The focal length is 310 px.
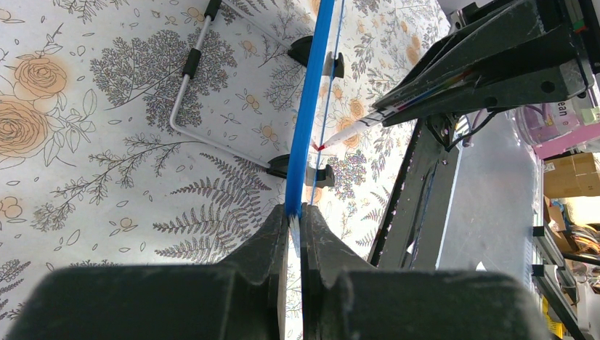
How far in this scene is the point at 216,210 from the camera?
0.274m

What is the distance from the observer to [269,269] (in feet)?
0.238

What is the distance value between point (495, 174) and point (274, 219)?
2.422ft

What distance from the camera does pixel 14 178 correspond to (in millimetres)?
195

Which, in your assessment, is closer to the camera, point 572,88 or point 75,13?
point 572,88

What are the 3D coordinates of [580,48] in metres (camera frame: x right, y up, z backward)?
(0.149, 0.065, -0.163)

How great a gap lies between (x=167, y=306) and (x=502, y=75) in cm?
23.4

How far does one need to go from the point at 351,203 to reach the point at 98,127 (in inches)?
10.68

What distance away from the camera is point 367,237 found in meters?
0.392

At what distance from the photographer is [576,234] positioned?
2.859 metres

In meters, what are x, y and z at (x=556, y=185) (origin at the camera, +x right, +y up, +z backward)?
(2.404, -0.147, -2.871)

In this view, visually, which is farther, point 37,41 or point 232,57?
point 232,57

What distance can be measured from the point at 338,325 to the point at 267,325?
3.0 centimetres

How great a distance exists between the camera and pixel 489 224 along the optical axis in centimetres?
62.8

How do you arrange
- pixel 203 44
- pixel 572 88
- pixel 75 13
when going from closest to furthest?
1. pixel 572 88
2. pixel 75 13
3. pixel 203 44

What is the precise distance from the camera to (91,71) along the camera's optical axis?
0.767ft

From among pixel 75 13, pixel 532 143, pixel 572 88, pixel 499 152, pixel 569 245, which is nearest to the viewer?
pixel 572 88

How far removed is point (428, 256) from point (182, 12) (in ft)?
1.464

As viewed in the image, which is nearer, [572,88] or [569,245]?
[572,88]

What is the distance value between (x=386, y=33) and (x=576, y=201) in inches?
143.93

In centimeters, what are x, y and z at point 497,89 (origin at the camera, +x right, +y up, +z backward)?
(12.5, 5.1, -19.5)

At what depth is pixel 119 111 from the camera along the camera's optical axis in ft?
0.790

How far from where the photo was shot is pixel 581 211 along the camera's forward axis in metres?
3.052
